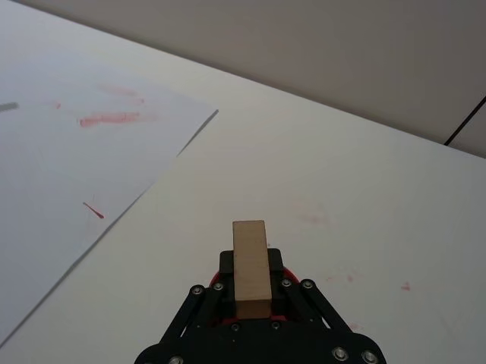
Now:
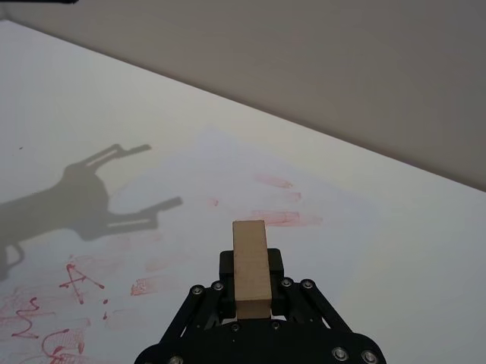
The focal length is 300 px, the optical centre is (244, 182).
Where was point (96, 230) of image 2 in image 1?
out of view
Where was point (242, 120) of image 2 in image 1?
[94, 42]
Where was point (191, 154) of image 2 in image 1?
[33, 68]
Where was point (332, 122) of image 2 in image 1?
[185, 45]
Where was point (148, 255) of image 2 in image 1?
out of view
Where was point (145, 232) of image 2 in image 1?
out of view
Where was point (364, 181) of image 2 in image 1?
[207, 90]
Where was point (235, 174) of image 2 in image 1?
[80, 84]
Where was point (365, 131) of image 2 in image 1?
[213, 52]
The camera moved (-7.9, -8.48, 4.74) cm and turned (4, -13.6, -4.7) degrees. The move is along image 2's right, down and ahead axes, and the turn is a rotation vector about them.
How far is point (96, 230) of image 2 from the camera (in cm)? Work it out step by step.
Same point in image 1: out of view, so can't triangulate
Estimated depth ≈ 26.1 cm
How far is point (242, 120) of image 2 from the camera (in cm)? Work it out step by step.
Same point in image 1: (94, 42)
Lens distortion: small
With the camera's turn undone = (94, 42) rotated by (-4, 13.6, 4.7) degrees = (187, 69)
Parallax in x = 187 − 242 = -55 px
Pixels from centre = 187 − 244 = -57 px
Depth = (focal length × move right − pixels from centre × move ahead) / parallax = (300 × (-7.9) − (-57) × 4.74) / (-55) = (-2370 − (-270.18)) / (-55) = -2099.82 / (-55) = 38.2 cm
